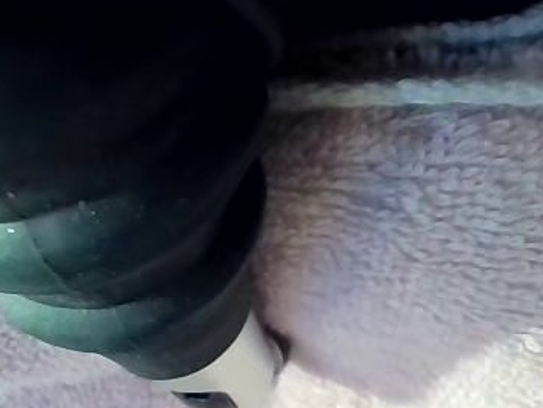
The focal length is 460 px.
measured depth of the spot at pixel 145,103 = 0.063 meters
camera-to-spot at pixel 116,234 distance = 0.066 meters
camera depth of the spot at pixel 86,185 = 0.063 meters
